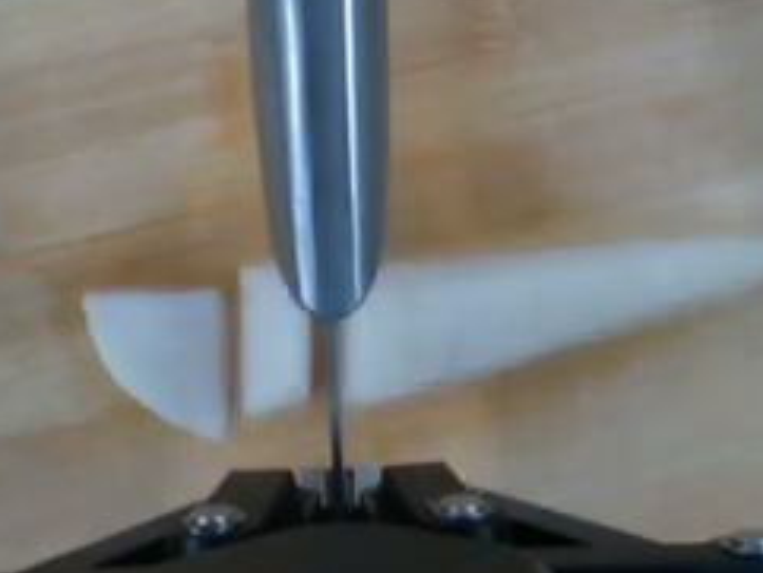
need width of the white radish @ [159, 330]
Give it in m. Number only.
0.026

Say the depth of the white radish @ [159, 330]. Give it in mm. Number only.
321

